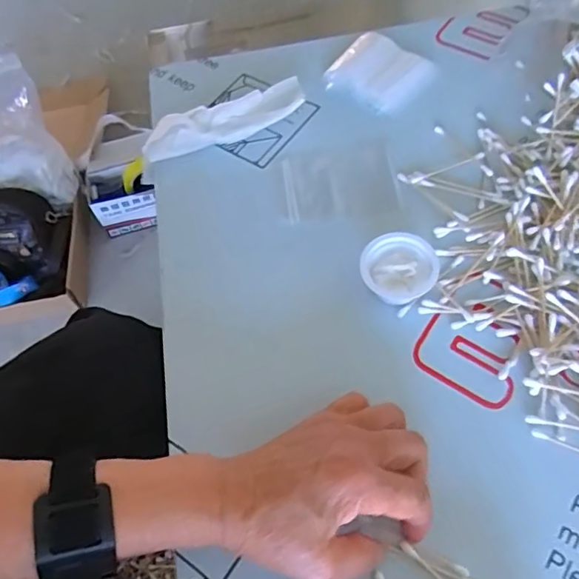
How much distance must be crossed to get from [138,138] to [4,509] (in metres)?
0.91

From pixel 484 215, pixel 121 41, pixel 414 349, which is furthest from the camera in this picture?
pixel 121 41

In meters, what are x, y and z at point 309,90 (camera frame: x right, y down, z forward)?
(0.019, -0.186, 0.495)

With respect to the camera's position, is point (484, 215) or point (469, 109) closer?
point (484, 215)

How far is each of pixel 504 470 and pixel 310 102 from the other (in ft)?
1.15

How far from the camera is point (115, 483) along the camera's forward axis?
27.5 centimetres

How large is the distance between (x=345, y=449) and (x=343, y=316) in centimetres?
12.4

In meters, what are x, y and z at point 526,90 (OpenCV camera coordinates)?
(0.211, -0.176, 0.470)

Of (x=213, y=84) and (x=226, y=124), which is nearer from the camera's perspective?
(x=226, y=124)

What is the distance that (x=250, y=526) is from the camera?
0.27m

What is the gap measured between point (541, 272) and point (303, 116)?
0.821ft

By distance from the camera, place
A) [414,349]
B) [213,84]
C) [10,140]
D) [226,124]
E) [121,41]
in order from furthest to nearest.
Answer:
[121,41] > [10,140] > [213,84] > [226,124] > [414,349]

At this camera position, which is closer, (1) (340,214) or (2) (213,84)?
(1) (340,214)

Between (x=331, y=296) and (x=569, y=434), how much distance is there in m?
0.18

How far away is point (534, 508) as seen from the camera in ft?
1.06

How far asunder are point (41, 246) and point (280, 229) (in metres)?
0.63

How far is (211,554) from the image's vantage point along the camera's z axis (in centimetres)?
32.1

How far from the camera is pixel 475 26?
53.4 centimetres

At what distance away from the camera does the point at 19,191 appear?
0.88 metres

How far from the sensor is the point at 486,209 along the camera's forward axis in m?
0.42

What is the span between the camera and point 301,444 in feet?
0.98

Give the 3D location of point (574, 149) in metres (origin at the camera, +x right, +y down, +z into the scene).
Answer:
(0.229, -0.112, 0.424)

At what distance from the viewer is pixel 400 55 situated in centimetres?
50.8
